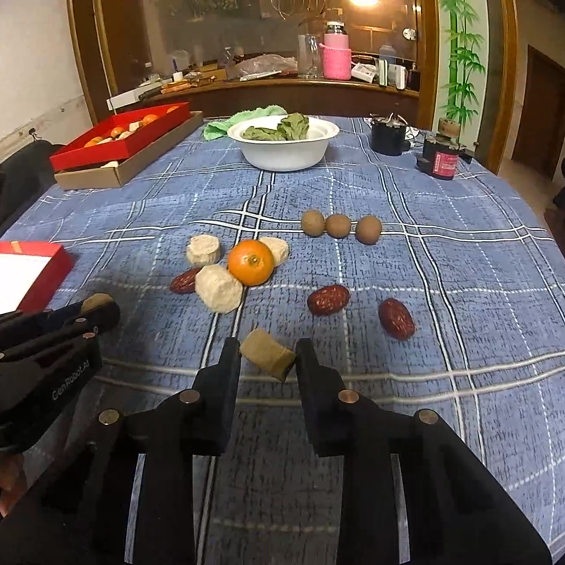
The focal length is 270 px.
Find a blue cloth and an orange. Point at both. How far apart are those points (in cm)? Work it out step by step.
Blue cloth: pixel (459, 287), depth ≈ 17.8 cm
Orange: pixel (251, 261), depth ≈ 18.4 cm
Offset across the image ≈ 17.0 cm
Depth offset = 18.4 − 17.8 = 0.6 cm
Straight-line distance = √(offset across the image² + depth offset²) = √(17.0² + 0.6²) = 17.0 cm
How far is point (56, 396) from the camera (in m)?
0.076
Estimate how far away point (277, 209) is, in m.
0.261
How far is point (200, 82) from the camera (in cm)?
72.7
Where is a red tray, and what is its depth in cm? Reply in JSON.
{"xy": [73, 155], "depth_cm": 36.6}
